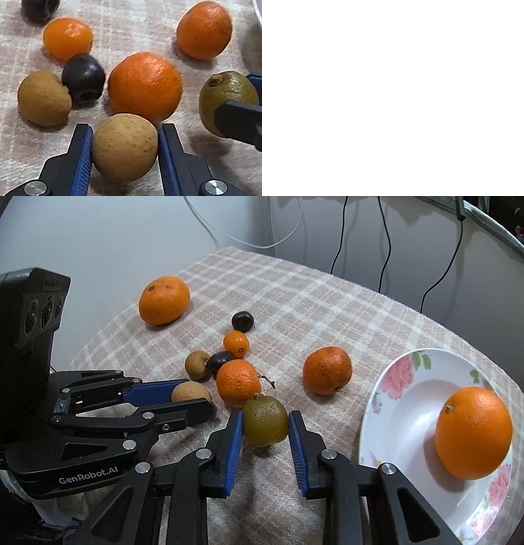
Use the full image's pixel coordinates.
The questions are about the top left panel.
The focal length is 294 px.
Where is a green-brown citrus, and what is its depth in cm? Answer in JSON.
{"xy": [221, 95], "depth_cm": 13.4}
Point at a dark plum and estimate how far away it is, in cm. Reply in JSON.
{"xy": [84, 78], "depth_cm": 14.0}
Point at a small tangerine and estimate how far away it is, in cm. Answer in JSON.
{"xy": [67, 38], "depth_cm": 15.5}
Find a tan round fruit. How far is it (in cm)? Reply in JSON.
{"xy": [125, 147], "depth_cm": 10.6}
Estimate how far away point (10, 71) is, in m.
0.151
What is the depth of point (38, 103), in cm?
12.5
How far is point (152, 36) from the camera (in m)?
0.199
